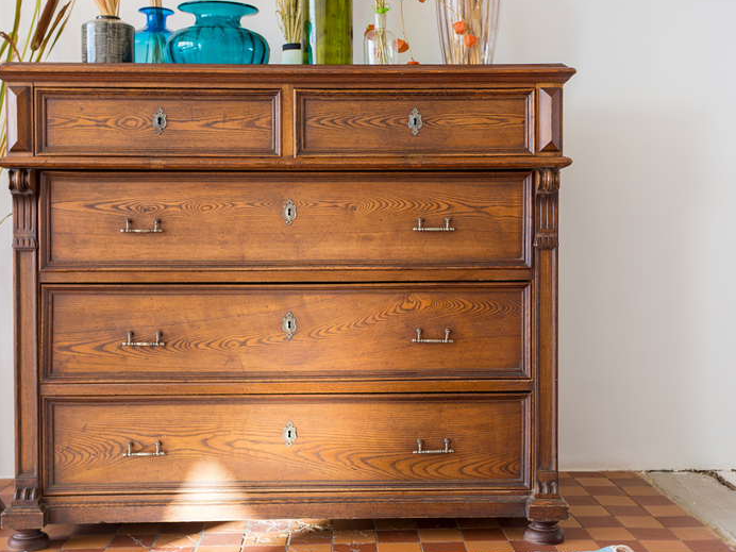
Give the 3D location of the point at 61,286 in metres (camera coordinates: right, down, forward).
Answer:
(-0.81, 0.03, 1.75)

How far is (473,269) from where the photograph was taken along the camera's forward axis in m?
1.75

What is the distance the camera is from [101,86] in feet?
5.62

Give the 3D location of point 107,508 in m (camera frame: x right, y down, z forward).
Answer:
(-0.69, 0.62, 1.75)

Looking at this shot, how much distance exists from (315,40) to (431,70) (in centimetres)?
46

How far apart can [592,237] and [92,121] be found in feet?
5.63

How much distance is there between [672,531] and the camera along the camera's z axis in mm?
1889

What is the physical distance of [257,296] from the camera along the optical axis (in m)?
1.76

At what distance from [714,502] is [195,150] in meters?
1.97

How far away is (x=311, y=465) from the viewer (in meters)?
1.77

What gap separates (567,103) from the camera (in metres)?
2.39

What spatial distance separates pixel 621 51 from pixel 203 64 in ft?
5.03

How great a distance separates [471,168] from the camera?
1742 mm

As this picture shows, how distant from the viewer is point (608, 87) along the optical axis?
2.38m

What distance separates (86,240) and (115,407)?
451mm

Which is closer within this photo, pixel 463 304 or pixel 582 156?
pixel 463 304

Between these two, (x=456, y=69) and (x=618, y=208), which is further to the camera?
(x=618, y=208)

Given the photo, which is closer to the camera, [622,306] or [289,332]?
[289,332]

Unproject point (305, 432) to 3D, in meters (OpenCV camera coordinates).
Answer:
(-0.17, 0.42, 1.77)

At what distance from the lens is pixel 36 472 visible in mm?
1745

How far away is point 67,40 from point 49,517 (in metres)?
1.59
